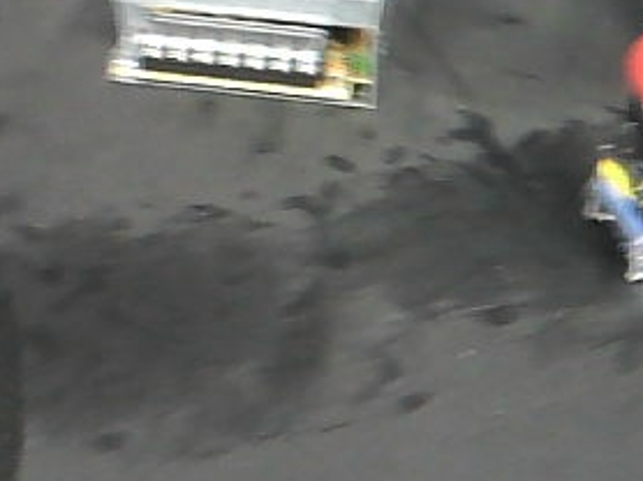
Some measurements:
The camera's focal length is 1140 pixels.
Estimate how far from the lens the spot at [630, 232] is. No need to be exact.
35 centimetres.
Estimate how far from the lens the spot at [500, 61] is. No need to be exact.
43 centimetres.
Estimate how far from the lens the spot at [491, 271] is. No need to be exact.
36 centimetres.
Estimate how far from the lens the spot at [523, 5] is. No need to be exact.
45 centimetres.
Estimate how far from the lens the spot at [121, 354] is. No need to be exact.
35 centimetres.
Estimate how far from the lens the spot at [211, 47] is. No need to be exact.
41 centimetres.
